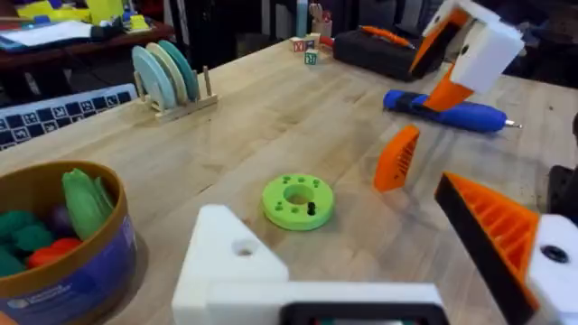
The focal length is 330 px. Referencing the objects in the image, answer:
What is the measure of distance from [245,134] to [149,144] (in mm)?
154

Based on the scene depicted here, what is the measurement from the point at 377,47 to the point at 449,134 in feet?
1.013

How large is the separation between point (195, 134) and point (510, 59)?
0.442 meters

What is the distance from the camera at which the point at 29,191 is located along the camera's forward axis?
0.317m

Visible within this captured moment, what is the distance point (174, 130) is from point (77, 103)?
109.2 cm

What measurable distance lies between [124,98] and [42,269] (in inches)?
56.47

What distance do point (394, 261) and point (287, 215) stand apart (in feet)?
0.412

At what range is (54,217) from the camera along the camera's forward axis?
30.9cm

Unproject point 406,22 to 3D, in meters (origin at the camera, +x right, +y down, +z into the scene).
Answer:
(0.860, -1.027, 2.350)

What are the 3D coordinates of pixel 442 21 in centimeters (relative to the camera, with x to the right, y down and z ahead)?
(18.6, -17.3, 39.4)

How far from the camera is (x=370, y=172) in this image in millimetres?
479

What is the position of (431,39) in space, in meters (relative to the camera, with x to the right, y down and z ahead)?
(0.179, -0.157, 0.407)

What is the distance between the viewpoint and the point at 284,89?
0.713 meters

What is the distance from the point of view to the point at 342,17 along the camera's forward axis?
1558mm

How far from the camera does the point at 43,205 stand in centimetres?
32.8

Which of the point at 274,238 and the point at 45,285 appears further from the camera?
the point at 274,238

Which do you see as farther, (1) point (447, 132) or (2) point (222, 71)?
(2) point (222, 71)

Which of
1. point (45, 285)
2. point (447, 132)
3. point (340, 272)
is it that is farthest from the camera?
point (447, 132)

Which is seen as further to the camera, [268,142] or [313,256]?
[268,142]

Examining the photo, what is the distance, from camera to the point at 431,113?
0.592 m

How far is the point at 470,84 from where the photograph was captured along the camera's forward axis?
11.92 inches

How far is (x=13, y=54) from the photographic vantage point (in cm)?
114.5

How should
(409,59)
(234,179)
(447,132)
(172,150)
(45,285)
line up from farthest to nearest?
(409,59) → (447,132) → (172,150) → (234,179) → (45,285)
